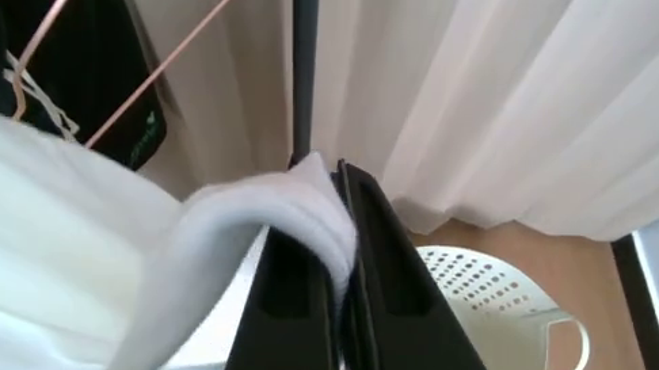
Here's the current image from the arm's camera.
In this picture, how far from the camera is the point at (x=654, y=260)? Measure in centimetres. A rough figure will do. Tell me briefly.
The distance between the lens and the point at (x=654, y=260) is 121 centimetres.
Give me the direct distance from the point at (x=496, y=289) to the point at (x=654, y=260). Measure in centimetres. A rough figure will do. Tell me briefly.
The 3D distance between the point at (x=496, y=289) and the point at (x=654, y=260) comes to 47 centimetres.
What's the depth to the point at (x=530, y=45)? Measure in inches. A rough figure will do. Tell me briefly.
The point at (x=530, y=45) appears at a camera distance of 27 inches.
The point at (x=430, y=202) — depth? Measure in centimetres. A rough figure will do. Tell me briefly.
The point at (x=430, y=202) is at a depth of 119 centimetres.
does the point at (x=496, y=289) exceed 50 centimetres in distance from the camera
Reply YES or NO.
YES.
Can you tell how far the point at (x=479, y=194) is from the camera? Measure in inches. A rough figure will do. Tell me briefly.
The point at (x=479, y=194) lies at roughly 46 inches from the camera.
